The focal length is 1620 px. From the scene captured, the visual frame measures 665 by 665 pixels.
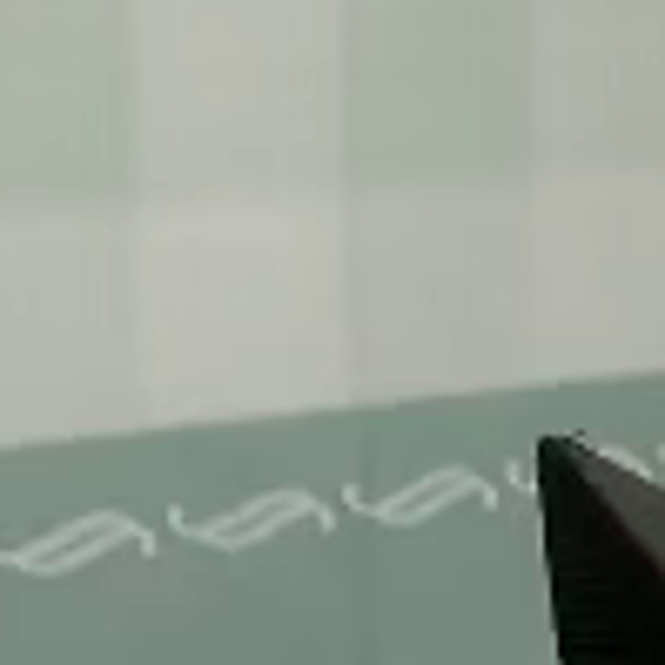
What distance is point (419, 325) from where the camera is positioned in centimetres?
31.0

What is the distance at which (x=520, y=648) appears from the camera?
13.03 inches

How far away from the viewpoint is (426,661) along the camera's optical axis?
0.323 meters

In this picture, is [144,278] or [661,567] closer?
[661,567]

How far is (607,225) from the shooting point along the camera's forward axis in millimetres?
322

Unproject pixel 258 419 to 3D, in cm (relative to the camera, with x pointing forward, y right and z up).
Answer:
(30.1, -1.4, -1.6)

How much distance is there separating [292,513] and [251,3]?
0.314 feet

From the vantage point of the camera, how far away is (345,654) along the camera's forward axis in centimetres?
31.6

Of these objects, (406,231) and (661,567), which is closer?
(661,567)

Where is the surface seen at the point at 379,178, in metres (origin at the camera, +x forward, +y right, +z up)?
(0.301, 0.009, 0.029)

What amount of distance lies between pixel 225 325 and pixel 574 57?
86 mm

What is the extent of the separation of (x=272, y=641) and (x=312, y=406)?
1.79 inches

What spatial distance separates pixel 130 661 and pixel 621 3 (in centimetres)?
15.6

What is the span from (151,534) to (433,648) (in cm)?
6.4

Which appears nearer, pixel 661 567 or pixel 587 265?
pixel 661 567

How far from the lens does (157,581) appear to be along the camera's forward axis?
0.981ft

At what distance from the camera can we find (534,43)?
30.8 cm

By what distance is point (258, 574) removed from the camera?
1.005 feet

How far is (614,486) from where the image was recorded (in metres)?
0.111

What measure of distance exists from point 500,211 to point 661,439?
6.2 centimetres

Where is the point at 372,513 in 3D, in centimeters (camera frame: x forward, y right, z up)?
(31.4, 0.8, -3.5)
